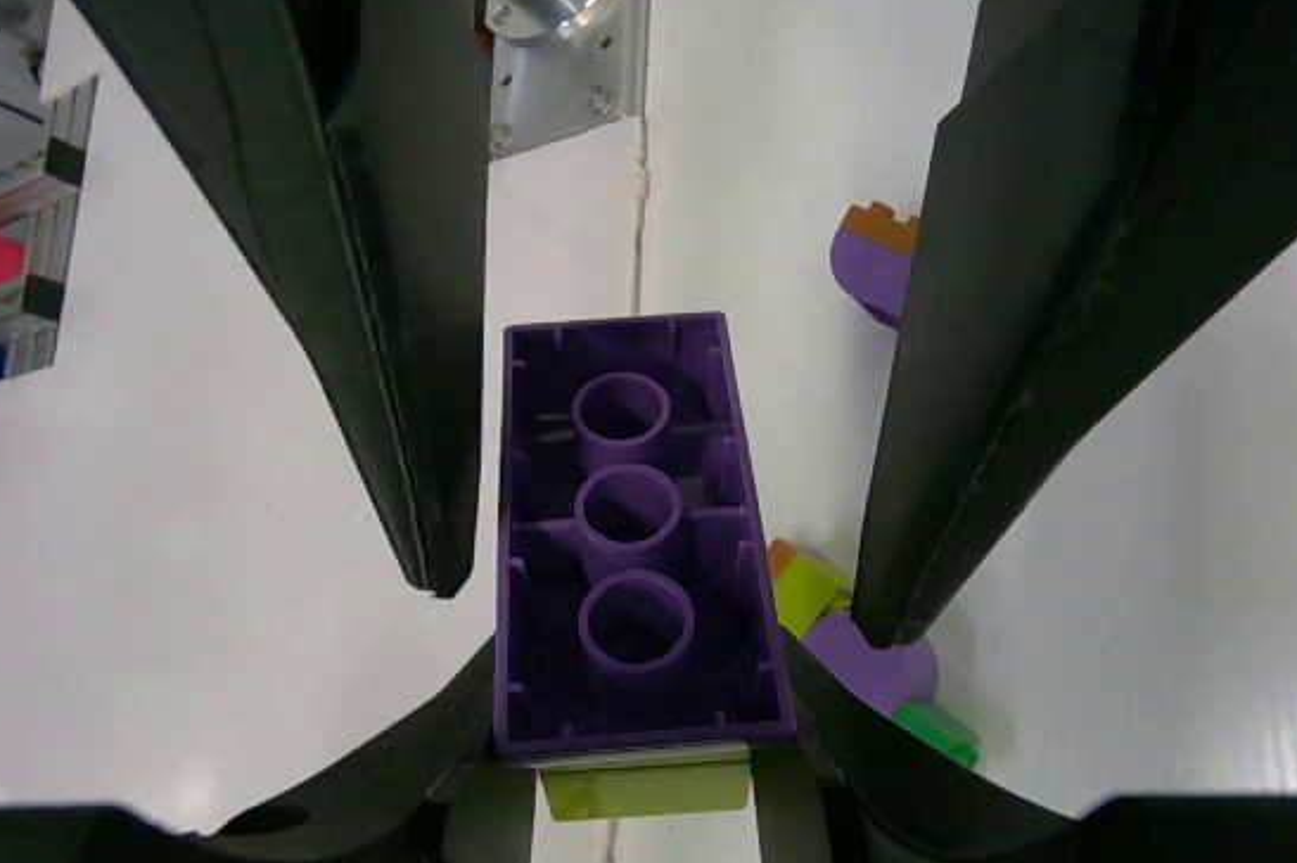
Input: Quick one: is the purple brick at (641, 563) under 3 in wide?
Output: Yes
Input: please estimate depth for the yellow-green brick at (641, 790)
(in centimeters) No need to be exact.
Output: Roughly 12 cm from the viewpoint.
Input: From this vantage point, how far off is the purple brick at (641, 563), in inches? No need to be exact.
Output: Roughly 4 in.
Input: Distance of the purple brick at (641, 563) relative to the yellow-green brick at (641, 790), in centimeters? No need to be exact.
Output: They're about 3 cm apart.
